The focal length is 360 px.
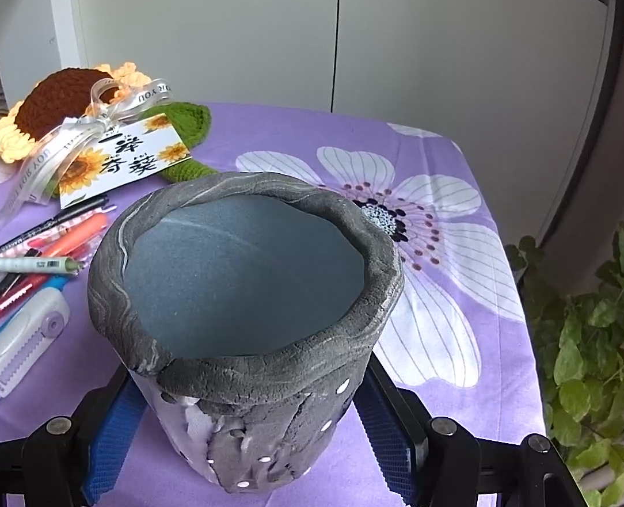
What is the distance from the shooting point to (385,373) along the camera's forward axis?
0.099 meters

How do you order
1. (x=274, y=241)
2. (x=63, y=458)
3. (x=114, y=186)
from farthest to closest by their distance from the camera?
1. (x=114, y=186)
2. (x=274, y=241)
3. (x=63, y=458)

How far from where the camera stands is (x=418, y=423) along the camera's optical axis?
0.259 ft

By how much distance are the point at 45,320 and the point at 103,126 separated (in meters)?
0.195

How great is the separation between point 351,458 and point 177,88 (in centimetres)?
69.8

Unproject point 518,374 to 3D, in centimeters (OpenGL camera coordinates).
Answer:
(12.2, -6.7, -17.2)

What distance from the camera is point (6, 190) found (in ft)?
0.852

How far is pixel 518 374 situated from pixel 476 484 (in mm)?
145

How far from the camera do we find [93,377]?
143 millimetres

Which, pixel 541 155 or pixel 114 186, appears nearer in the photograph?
pixel 114 186

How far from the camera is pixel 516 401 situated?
0.159 m

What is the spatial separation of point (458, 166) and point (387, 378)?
319mm

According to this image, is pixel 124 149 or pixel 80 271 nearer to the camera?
pixel 80 271

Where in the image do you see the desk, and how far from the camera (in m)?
(456, 341), 0.188 m

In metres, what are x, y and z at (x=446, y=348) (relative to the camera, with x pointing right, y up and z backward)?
(0.076, -0.051, -0.184)

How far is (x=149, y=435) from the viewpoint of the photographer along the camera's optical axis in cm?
12.9

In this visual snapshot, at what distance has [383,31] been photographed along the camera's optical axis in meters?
0.513

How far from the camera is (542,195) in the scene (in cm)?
66.2
